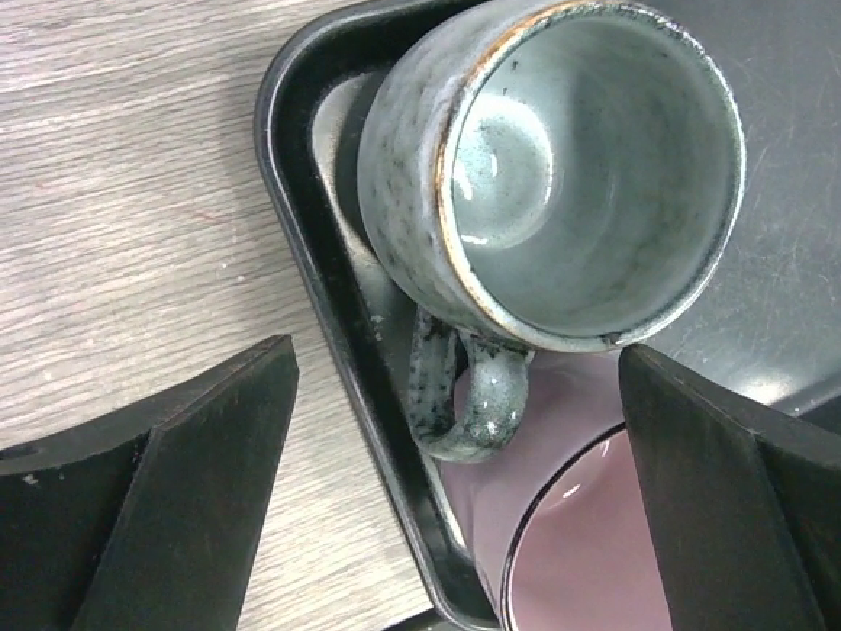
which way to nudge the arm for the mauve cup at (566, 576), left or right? right
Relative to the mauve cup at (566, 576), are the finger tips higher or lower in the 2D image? higher
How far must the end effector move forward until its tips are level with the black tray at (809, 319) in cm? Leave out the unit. 7.9
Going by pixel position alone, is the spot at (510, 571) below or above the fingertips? below
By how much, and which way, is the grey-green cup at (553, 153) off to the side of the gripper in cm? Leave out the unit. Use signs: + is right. +3.3
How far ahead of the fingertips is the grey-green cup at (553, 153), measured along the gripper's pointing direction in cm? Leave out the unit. 8.1
